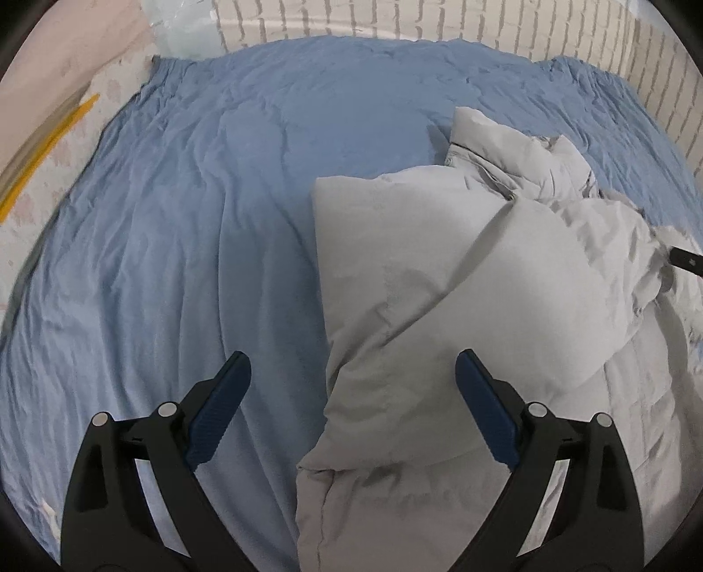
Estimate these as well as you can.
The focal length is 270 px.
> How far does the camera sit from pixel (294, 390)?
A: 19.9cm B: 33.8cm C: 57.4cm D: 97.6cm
A
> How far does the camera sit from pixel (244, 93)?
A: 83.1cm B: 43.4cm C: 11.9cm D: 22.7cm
B
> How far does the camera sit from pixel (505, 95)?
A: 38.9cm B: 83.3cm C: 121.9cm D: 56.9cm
A
